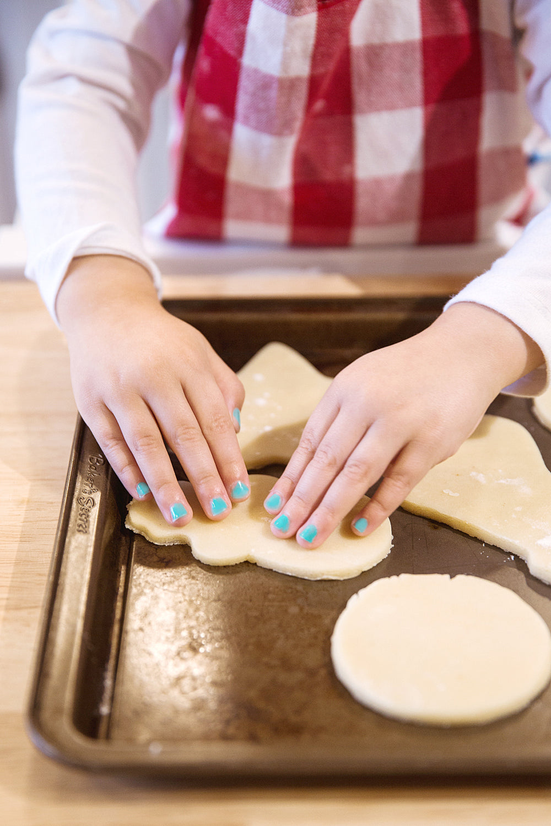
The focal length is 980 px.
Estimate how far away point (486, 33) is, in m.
0.53
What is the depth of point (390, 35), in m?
0.52
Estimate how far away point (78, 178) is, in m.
0.50
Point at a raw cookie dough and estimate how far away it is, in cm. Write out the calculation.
Pixel: (260, 539)
Endpoints: (127, 517), (387, 554)
Apparent size = √((387 − 127)² + (554 − 517)²) = 263 px
True size ≈ 11.0 cm
Depth = focal length × true size / apparent size = 980 × 11.0 / 263 = 41.0 cm
